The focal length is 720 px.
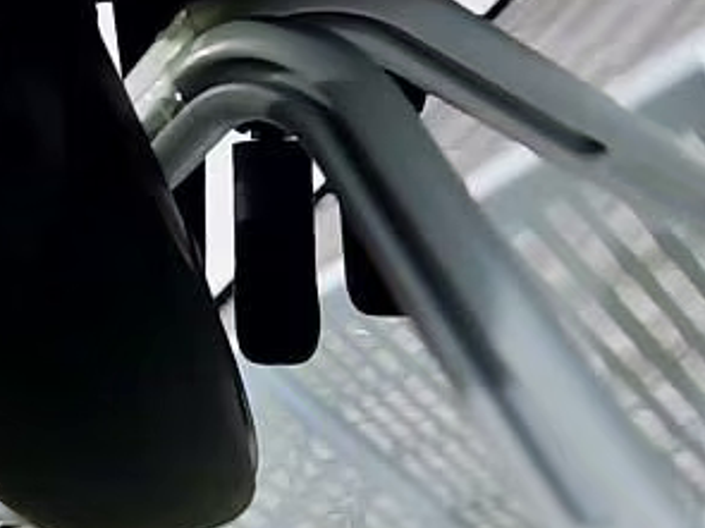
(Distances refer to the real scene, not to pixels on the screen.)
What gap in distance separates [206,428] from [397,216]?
0.028 meters

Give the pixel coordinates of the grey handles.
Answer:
(407, 111)

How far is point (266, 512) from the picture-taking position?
359mm

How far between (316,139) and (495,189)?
263 millimetres

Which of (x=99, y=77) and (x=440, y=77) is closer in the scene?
(x=99, y=77)

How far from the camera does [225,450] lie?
0.077 metres

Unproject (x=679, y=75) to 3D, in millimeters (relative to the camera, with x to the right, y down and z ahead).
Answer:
(109, -65, 269)

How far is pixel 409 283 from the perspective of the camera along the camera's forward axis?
0.071 meters

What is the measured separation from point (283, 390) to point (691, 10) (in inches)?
63.52

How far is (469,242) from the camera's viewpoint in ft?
0.234

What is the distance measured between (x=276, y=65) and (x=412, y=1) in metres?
0.015

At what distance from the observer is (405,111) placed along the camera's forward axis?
71mm

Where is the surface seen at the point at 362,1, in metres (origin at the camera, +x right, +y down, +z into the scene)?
(0.001, -0.025, 0.069)

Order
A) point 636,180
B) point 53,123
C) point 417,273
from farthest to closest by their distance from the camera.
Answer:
point 636,180
point 417,273
point 53,123

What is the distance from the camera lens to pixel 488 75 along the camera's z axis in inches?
3.11

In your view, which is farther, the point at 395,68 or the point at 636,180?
the point at 636,180

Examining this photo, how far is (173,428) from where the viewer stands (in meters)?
0.069

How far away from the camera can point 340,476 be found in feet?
1.237
